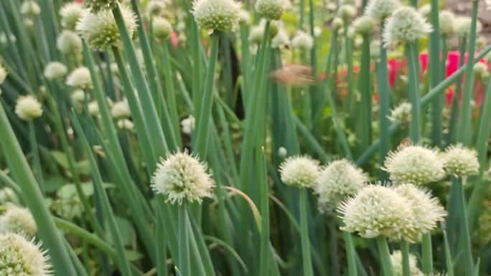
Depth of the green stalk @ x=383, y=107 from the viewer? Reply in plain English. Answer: It's about 34.9 inches away.
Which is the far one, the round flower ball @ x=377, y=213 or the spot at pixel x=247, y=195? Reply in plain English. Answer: The spot at pixel x=247, y=195 is farther.
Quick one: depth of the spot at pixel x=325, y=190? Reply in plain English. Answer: Estimated at 27.0 inches.
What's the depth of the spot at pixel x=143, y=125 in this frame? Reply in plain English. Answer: Maybe 25.6 inches.
